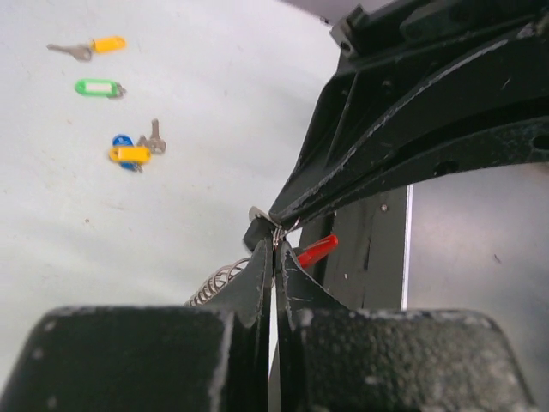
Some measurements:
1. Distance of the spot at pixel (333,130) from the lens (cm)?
17.3
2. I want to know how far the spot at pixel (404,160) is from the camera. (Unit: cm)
13.7
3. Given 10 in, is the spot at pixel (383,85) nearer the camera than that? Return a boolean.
True
